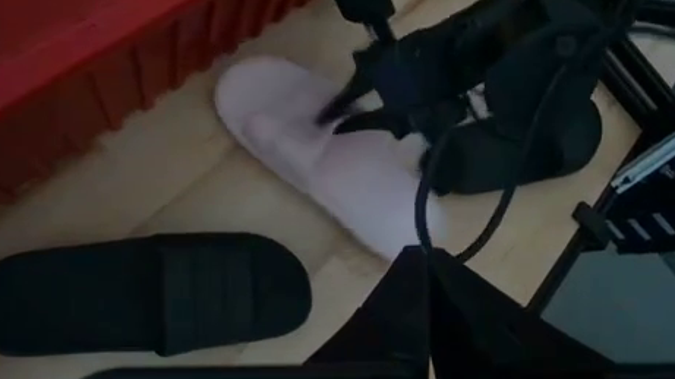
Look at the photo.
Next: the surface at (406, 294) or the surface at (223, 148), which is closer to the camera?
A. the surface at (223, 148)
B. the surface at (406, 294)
B
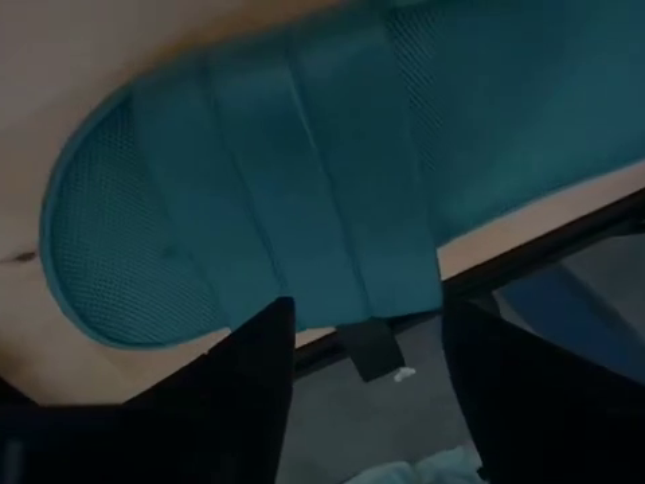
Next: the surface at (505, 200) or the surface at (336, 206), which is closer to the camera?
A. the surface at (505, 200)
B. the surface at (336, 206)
B
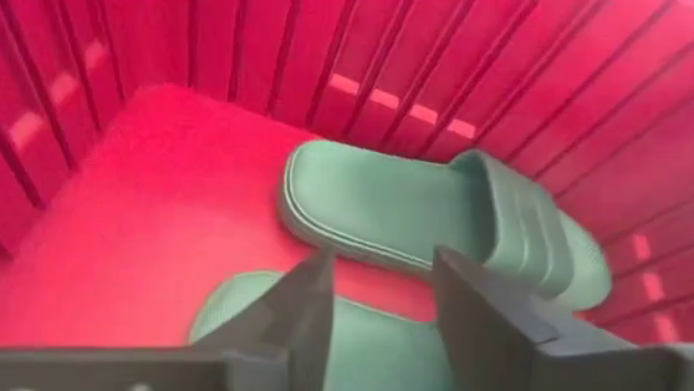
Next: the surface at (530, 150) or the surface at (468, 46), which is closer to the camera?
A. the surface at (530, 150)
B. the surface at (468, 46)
B
